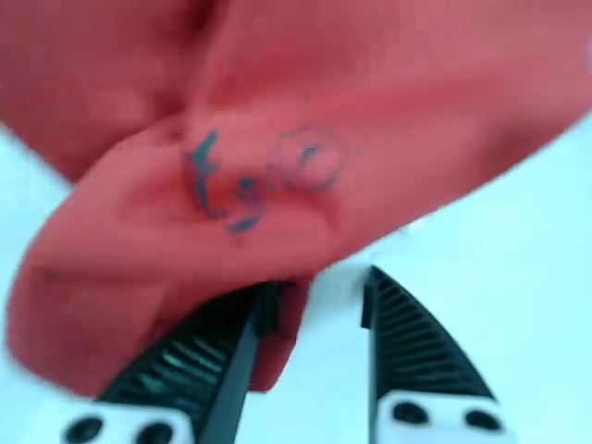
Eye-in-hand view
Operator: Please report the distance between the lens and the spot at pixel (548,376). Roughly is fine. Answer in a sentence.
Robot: Seen from the camera, the spot at pixel (548,376) lies at a depth of 6 in.
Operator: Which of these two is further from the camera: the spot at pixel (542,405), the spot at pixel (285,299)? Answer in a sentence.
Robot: For the spot at pixel (542,405) versus the spot at pixel (285,299), the deeper object is the spot at pixel (542,405).
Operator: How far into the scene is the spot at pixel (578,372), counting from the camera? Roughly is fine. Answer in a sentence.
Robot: From the viewpoint of this photo, the spot at pixel (578,372) is 6 in away.
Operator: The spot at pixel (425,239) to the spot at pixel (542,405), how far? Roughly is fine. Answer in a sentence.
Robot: The distance separating the spot at pixel (425,239) and the spot at pixel (542,405) is roughly 3 in.
